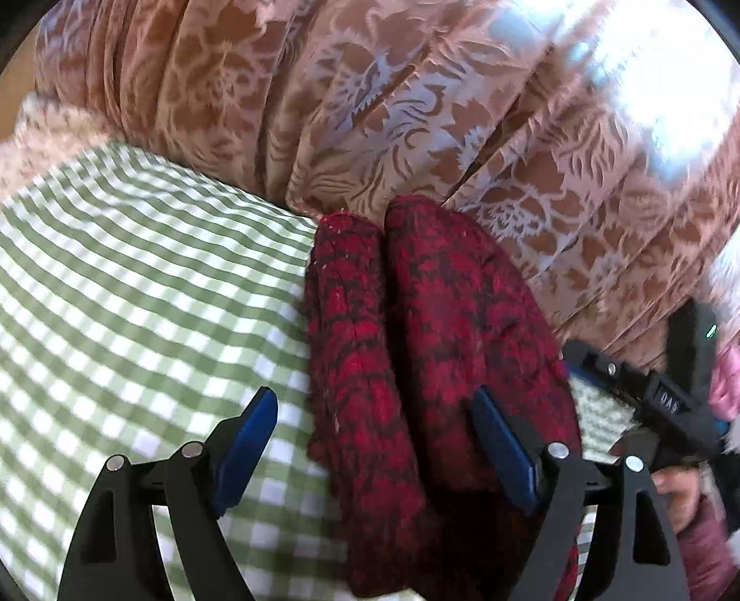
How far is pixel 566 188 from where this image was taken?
0.31m

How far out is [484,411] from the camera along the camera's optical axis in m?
0.09

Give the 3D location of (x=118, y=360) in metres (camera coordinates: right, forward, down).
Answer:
(-0.161, 0.136, 0.036)

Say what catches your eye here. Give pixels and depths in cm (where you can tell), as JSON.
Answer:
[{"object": "fluffy beige fabric", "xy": [40, 135]}, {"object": "folded red-and-black patterned garment", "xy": [421, 338], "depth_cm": 12.4}, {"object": "brown floral curtain", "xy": [421, 97], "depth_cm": 25.9}, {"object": "green checked cloth", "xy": [131, 290], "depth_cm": 17.6}]

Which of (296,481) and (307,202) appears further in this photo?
(307,202)

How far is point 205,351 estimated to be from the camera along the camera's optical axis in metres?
0.18

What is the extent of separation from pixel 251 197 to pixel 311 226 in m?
0.10

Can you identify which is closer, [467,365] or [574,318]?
[467,365]

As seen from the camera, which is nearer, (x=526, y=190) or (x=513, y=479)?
(x=513, y=479)

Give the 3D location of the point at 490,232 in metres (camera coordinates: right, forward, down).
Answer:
(0.171, 0.390, -0.098)

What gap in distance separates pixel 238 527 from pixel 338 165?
361mm

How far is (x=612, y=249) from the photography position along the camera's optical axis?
0.35 metres

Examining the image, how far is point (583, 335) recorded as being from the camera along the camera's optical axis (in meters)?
0.45

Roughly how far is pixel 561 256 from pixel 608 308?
141 mm

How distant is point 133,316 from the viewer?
0.16 meters

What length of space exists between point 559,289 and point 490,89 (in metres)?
0.34

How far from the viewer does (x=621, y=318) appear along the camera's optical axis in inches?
14.89

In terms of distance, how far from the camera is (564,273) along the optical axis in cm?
42.0
